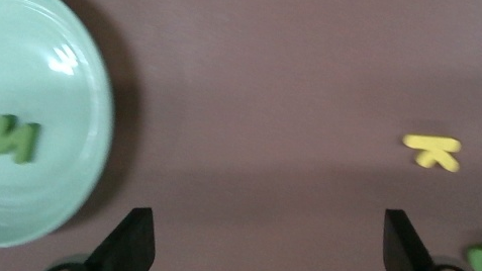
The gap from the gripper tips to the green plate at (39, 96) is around 224 mm.
